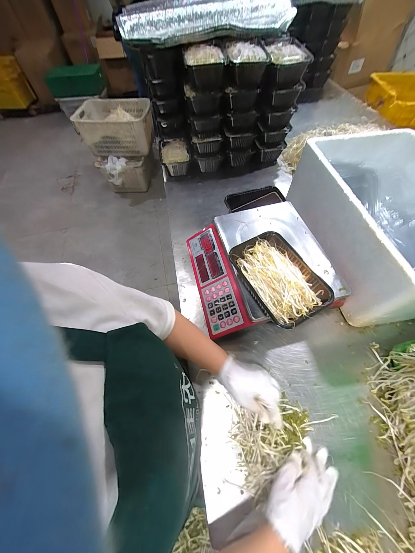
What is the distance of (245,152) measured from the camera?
0.769 m

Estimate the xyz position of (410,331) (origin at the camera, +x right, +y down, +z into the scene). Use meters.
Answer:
(0.488, 0.132, 0.480)

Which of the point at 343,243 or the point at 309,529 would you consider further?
the point at 343,243

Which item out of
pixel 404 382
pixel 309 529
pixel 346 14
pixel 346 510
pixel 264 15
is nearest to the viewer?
pixel 309 529

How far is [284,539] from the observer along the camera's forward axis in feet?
0.869

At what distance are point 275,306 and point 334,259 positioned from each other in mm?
257

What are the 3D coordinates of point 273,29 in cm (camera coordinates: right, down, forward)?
(19.7, -74.2, 60.1)

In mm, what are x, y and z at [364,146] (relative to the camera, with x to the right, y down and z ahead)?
(451, -374, 575)

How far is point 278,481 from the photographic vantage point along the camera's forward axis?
0.305 metres

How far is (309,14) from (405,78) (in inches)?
24.43

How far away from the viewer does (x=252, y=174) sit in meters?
0.786

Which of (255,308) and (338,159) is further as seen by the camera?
(338,159)

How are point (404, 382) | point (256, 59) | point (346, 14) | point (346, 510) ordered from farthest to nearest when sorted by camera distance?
point (346, 14) → point (256, 59) → point (404, 382) → point (346, 510)

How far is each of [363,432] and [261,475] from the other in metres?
0.213

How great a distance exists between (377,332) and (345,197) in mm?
326

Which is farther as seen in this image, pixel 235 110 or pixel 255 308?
pixel 235 110

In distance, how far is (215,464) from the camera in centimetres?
36.6

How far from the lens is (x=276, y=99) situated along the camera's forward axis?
63.1 centimetres

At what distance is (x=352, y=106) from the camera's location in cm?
103.3

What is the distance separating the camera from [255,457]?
0.360m

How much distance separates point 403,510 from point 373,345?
0.880ft

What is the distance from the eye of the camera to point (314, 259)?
0.453m

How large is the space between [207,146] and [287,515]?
92.3 centimetres
